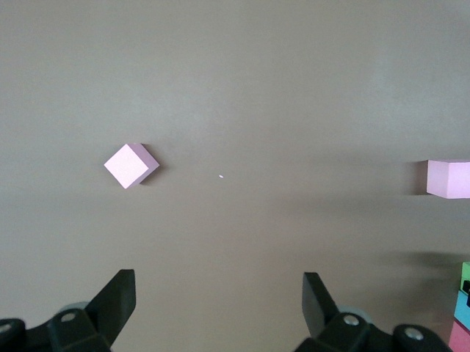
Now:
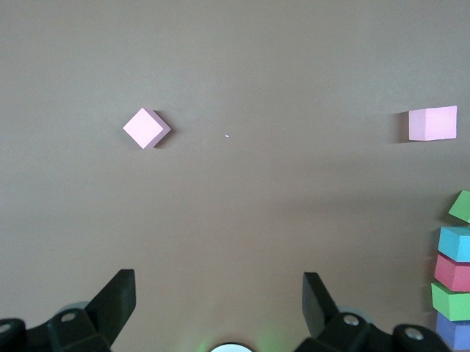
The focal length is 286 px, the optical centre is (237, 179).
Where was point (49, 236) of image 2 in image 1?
[21, 272]
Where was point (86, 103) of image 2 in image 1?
[67, 131]
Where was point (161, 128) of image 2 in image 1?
[146, 168]
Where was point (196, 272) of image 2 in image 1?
[180, 321]
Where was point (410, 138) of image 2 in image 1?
[428, 191]
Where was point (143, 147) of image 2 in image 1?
[125, 186]
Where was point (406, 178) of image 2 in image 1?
[421, 234]
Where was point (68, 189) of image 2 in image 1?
[44, 223]
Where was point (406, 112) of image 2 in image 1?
[425, 161]
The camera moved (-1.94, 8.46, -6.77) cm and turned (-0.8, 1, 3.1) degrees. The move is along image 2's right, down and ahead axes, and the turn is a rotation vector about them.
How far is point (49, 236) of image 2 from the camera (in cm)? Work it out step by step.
Match in image 1: (21, 272)
Lens distortion: small
With the camera's turn undone = (21, 272) rotated by (0.8, -1, -3.1) degrees = (19, 281)
Disparity in y = 281 - 236 = 45 px
Pixels from centre = 281 - 179 = 102 px
Depth = (focal length × move down - pixels from centre × move ahead) / disparity = (286 × 8.46 - 102 × (-6.77)) / 45 = (2419.56 - (-690.54)) / 45 = 3110.1 / 45 = 69.1 cm
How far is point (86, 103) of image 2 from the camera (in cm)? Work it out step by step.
Match in image 1: (67, 131)
Lens distortion: small
With the camera's turn undone = (67, 131) rotated by (0.8, -1, -3.1) degrees = (57, 136)
Disparity in y = 136 - 103 = 33 px
Pixels from centre = 136 - 179 = -43 px
Depth = (focal length × move down - pixels from centre × move ahead) / disparity = (286 × 8.46 - (-43) × (-6.77)) / 33 = (2419.56 - 291.11) / 33 = 2128.45 / 33 = 64.5 cm
